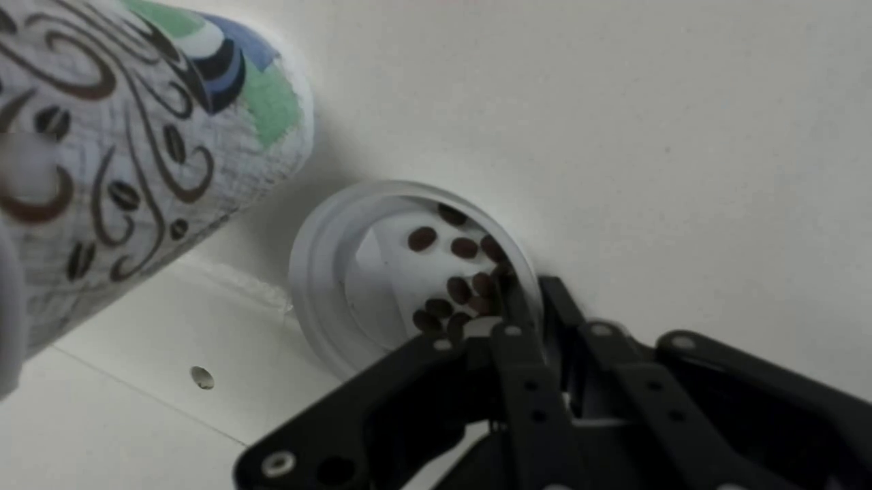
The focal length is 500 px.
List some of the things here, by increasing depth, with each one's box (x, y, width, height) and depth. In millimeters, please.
1. brown coffee bean: [108, 180, 32, 32], 96 mm
2. patterned paper cup: [0, 0, 313, 353], 107 mm
3. brown coffee bean: [169, 218, 19, 22], 116 mm
4. brown coffee bean: [437, 203, 30, 23], 167 mm
5. brown coffee bean: [480, 235, 27, 28], 167 mm
6. brown coffee bean: [450, 238, 28, 21], 170 mm
7. brown coffee bean: [407, 227, 30, 25], 172 mm
8. brown coffee bean: [447, 277, 25, 28], 176 mm
9. brown coffee bean: [424, 298, 30, 20], 182 mm

